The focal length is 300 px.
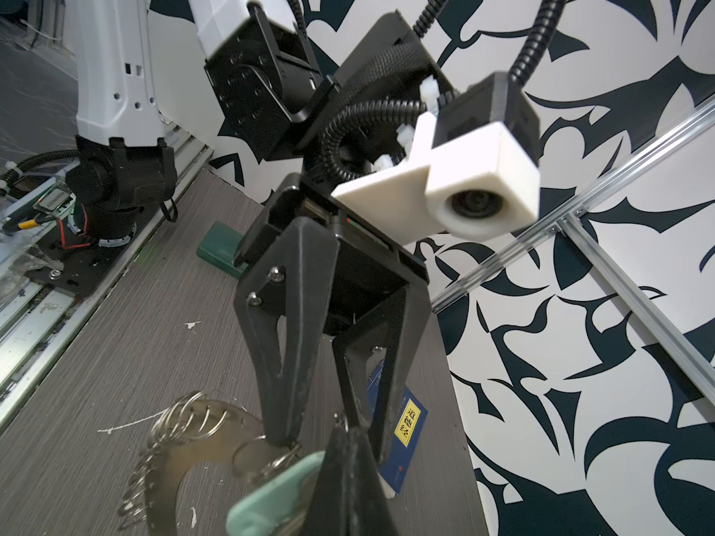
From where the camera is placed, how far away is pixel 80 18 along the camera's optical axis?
10.37 inches

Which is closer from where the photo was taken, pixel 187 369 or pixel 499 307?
pixel 187 369

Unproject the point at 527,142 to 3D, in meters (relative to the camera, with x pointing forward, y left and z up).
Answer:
(0.106, -0.058, 0.040)

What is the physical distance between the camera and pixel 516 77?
0.400 feet

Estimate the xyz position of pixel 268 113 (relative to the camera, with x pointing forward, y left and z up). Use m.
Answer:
(0.208, 0.063, 0.101)

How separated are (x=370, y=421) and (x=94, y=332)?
352 millimetres

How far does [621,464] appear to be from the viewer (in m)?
0.50

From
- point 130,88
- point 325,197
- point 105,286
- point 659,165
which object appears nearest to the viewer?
point 325,197

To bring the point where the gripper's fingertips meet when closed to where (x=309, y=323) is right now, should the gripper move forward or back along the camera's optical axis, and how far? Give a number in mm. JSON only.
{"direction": "forward", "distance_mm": 24}

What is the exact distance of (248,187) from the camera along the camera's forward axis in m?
0.70

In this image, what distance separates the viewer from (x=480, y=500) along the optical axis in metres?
0.62

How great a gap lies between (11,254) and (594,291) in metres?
0.93

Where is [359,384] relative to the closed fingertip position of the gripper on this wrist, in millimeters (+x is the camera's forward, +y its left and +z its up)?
(71, -5, -9)

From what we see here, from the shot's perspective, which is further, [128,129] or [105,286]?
[105,286]

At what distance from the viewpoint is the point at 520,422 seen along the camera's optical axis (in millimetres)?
634

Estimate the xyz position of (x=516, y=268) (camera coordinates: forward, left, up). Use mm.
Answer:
(810, -418, -3)

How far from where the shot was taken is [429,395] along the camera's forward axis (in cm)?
66.6

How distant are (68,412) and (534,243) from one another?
36.01 inches

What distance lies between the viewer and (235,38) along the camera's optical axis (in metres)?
0.21

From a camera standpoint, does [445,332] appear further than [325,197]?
Yes

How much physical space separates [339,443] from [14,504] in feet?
1.09

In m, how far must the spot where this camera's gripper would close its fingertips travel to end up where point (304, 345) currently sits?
0.04

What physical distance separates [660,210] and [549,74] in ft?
1.09

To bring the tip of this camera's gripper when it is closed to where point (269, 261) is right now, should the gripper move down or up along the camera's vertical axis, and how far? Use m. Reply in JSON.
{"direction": "up", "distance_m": 0.054}

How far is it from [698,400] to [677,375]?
0.04 meters

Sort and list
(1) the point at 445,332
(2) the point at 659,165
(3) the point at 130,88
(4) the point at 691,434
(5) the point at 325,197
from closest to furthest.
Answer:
(5) the point at 325,197 → (3) the point at 130,88 → (4) the point at 691,434 → (2) the point at 659,165 → (1) the point at 445,332

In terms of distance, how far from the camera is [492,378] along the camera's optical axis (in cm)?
72.5
